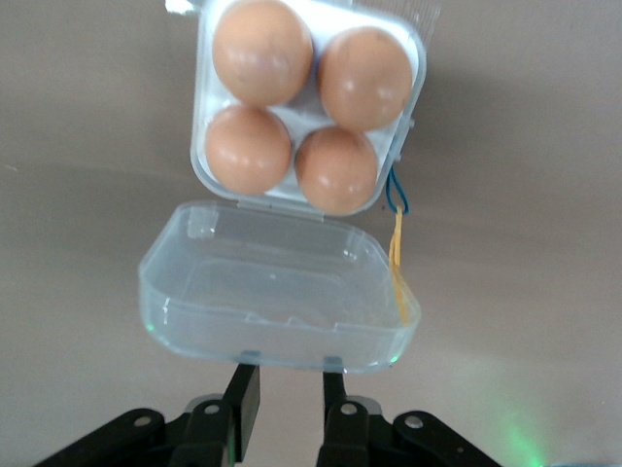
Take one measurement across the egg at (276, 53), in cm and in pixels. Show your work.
Actual span ≈ 4.1 cm
Edge pixels: (212, 53), (312, 53)
Apparent span = 312 - 212 = 100 px
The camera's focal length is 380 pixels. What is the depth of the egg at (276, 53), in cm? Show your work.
Distance from the camera = focal length * actual span / apparent span = 380 * 4.1 / 100 = 15.6 cm
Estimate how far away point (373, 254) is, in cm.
24.9
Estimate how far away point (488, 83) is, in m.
0.21
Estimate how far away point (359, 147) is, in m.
0.18
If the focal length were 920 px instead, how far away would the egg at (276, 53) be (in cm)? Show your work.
Distance from the camera = focal length * actual span / apparent span = 920 * 4.1 / 100 = 37.7 cm
